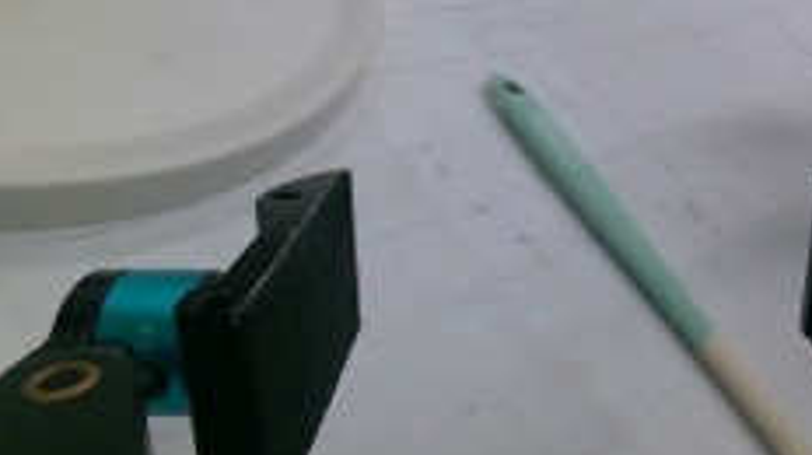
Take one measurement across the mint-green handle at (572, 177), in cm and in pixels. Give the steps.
Real size ≈ 10.7 cm
Opposite edges: (494, 79), (706, 344)
Size in pixels = √((706 − 494)² + (344 − 79)²) = 339 px
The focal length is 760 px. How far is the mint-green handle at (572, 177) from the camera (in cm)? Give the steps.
Depth = focal length × real size ÷ size in pixels = 760 × 10.7 ÷ 339 = 24.0 cm
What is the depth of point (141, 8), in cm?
19.3
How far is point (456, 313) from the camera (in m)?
0.18
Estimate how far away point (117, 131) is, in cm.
16.3
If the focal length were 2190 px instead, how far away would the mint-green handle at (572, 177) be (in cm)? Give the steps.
Depth = focal length × real size ÷ size in pixels = 2190 × 10.7 ÷ 339 = 69.1 cm
